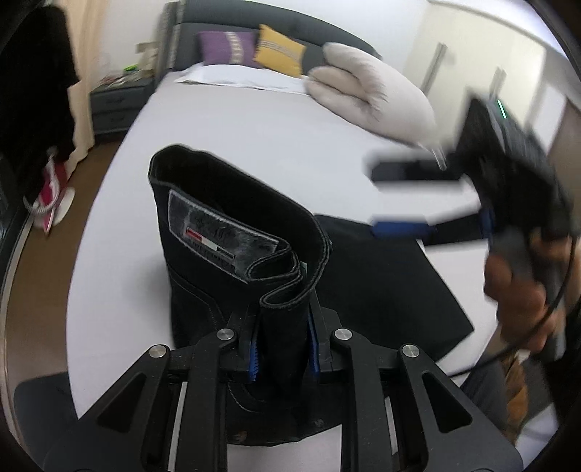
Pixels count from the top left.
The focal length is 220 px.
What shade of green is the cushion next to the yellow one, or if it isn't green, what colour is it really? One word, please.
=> Purple
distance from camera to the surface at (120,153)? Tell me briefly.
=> Close to 39.9 cm.
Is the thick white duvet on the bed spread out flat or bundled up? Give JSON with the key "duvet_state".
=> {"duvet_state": "bundled up"}
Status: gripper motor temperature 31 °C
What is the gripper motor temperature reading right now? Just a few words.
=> 31 °C
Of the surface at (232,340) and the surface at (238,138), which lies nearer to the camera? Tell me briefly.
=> The surface at (232,340).
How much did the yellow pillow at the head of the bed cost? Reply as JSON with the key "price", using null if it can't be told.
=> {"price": null}
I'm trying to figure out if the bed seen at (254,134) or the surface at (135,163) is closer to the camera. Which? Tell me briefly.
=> The surface at (135,163) is in front.
